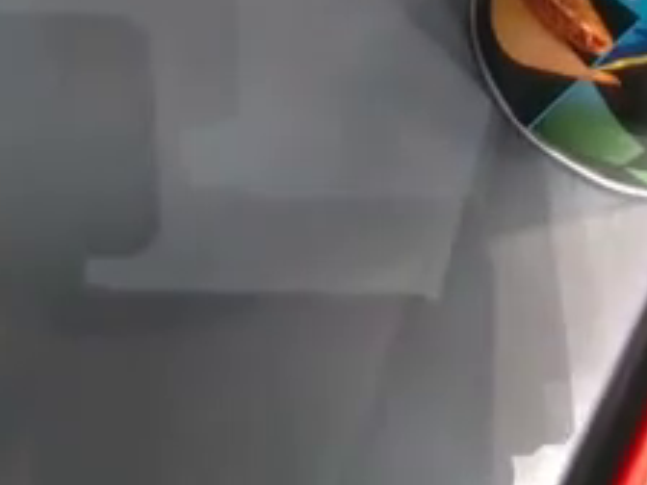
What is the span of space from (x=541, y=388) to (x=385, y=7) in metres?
0.074

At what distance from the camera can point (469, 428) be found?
16.4 cm

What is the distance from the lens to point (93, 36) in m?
0.172

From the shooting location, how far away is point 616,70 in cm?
14.2

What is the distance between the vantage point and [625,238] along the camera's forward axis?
0.572 ft

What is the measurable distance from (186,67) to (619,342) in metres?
0.092

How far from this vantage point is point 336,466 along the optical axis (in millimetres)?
160

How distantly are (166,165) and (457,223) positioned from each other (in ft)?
0.174

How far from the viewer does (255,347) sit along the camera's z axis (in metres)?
0.163

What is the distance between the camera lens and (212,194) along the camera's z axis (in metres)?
0.168

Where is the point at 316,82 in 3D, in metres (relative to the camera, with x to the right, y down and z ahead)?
(-0.001, -0.030, 0.174)

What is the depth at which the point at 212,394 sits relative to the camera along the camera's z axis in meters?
0.161

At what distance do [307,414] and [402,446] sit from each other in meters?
0.017

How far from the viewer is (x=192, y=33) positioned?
0.174 m

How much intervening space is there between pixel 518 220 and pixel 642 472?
1.85 inches

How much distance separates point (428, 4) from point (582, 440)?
3.27 inches

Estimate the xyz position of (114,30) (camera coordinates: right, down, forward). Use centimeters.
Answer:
(-3.9, -4.0, 17.3)

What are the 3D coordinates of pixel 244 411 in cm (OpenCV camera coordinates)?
(-1.3, 2.8, 16.1)
